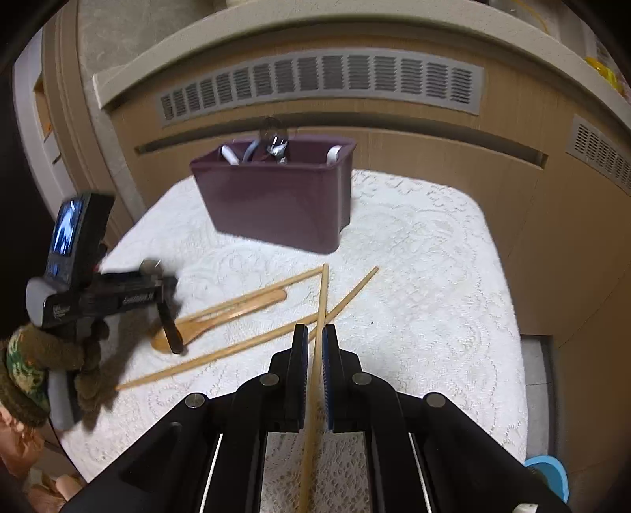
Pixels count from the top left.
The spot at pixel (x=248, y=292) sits 0.242 m from the camera.
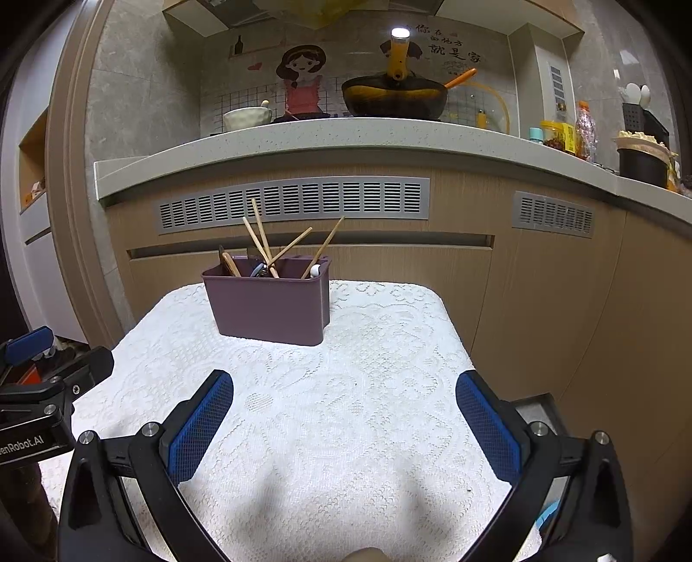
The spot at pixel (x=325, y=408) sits 0.277 m from the camera.
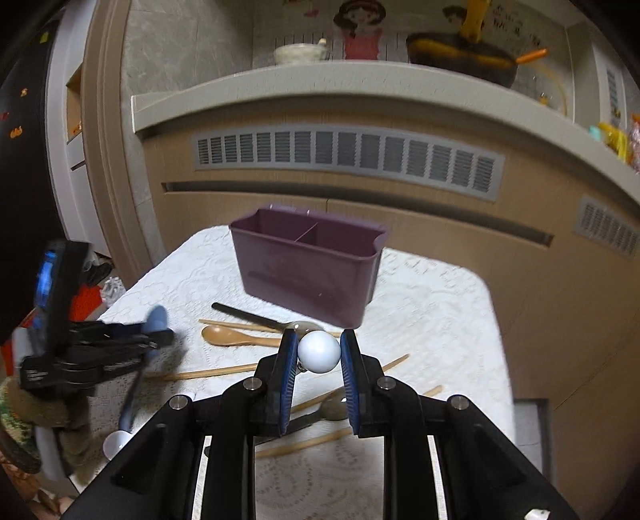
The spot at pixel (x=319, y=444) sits 0.182 m from the camera.
